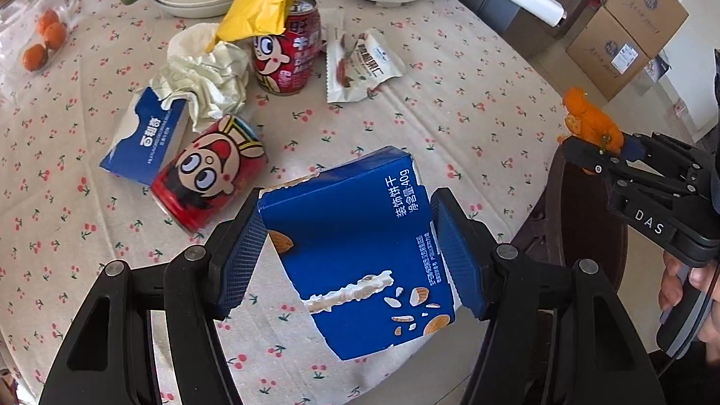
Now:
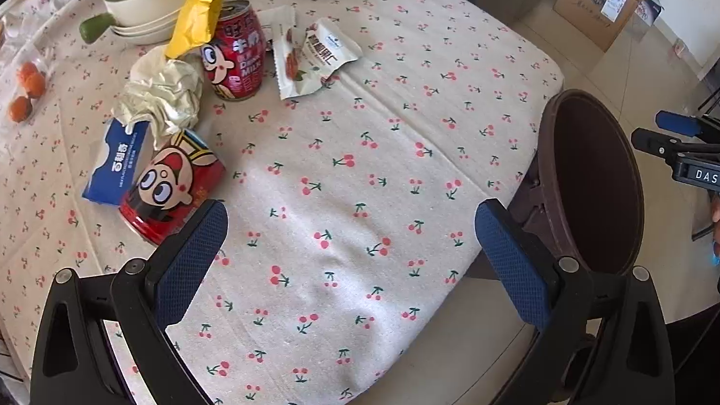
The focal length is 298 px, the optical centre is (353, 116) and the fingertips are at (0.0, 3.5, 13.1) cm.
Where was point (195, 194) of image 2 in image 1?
[237, 185]
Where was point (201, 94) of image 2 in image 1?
[247, 82]
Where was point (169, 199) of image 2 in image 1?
[212, 186]
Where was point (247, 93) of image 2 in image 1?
[293, 90]
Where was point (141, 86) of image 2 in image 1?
[188, 62]
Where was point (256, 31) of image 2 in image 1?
[317, 32]
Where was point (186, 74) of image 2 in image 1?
[236, 59]
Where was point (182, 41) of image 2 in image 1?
[243, 26]
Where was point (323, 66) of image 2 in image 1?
[370, 76]
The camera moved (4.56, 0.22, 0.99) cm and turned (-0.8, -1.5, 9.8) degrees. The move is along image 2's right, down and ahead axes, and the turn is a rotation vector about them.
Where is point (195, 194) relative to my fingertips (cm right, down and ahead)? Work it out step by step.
Match in image 1: (237, 185)
Lens distortion: too large to triangulate
Depth: about 18.4 cm
Right of the camera: about -11.1 cm
Down from the camera: about 5.5 cm
From the fingertips = (right, down, depth) - fingertips = (-11.1, 5.5, 18.4) - (0.0, 3.5, 13.1) = (-11.1, 2.0, 5.3) cm
Between the fingers? no
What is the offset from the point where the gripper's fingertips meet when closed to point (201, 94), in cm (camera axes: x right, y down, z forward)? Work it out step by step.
Match in image 1: (247, 82)
Lens distortion: too large to triangulate
Depth: about 24.3 cm
Right of the camera: about -13.7 cm
Down from the camera: about -1.9 cm
From the fingertips = (right, down, depth) - fingertips = (-13.7, -1.9, 24.3) - (0.0, 3.5, 13.1) = (-13.7, -5.4, 11.2) cm
Between the fingers? no
